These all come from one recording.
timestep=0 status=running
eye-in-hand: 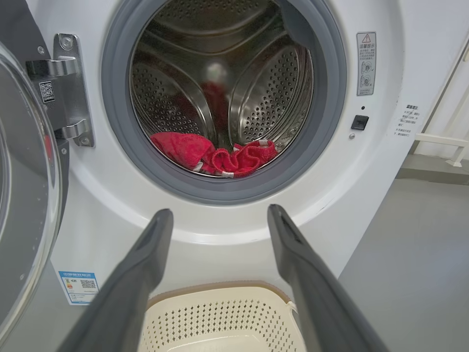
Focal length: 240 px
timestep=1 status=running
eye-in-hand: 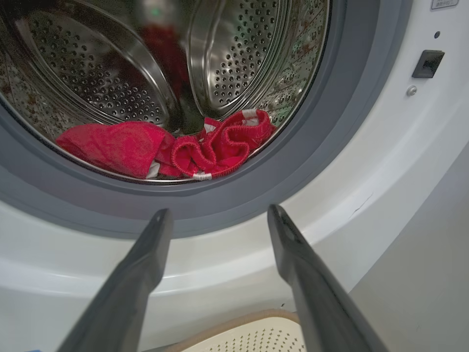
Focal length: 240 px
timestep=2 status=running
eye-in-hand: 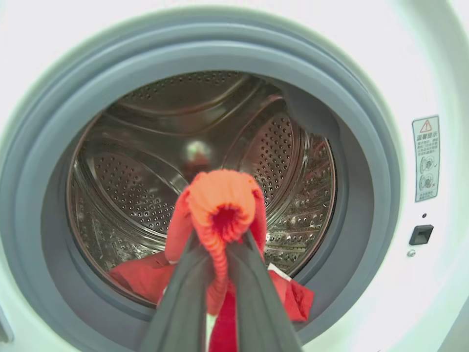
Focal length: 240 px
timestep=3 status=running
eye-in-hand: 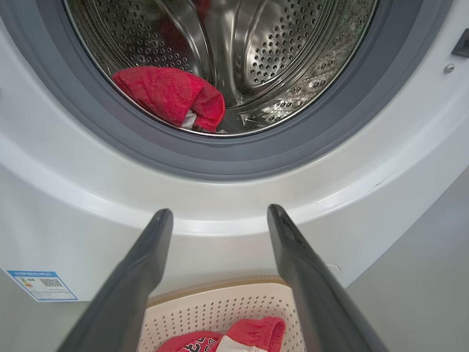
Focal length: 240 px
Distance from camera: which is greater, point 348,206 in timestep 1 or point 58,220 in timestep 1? Point 348,206 in timestep 1
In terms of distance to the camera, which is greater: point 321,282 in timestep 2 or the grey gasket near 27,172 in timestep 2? Point 321,282 in timestep 2
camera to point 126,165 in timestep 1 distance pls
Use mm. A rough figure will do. About 228 mm
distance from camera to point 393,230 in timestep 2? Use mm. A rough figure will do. About 198 mm
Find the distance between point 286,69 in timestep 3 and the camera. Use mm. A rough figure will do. About 495 mm
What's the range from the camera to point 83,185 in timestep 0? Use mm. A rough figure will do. About 320 mm
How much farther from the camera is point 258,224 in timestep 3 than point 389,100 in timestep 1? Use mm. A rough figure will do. 102 mm
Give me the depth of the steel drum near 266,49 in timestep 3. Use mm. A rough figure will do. About 468 mm
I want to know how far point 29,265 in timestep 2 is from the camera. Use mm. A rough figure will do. About 143 mm
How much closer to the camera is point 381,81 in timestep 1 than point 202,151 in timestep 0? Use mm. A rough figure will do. 225 mm
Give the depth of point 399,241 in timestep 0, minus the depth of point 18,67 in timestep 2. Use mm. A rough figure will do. 697 mm
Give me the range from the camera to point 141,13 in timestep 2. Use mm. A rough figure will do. About 105 mm
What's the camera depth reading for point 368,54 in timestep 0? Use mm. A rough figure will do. About 296 mm
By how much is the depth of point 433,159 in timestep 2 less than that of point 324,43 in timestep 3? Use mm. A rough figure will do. 275 mm
